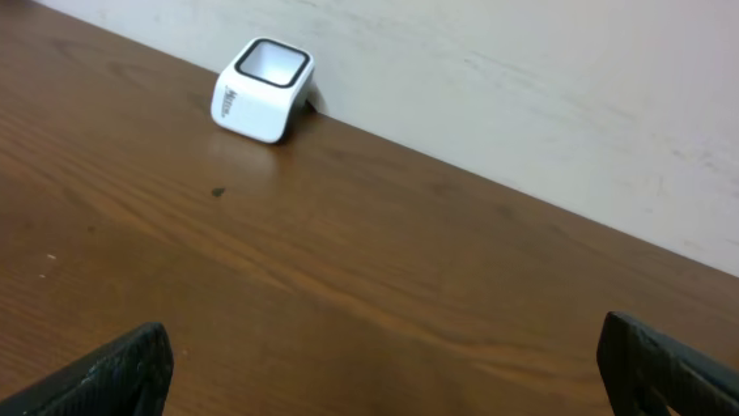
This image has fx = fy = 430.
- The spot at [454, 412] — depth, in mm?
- 283 mm.
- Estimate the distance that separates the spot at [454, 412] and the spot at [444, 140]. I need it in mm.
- 393 mm.
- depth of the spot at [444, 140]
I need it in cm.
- 59.6 cm.
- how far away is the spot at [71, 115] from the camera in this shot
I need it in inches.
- 16.6 in.
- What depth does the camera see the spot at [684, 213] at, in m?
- 0.568 m.
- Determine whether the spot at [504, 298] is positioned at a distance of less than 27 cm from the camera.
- No.
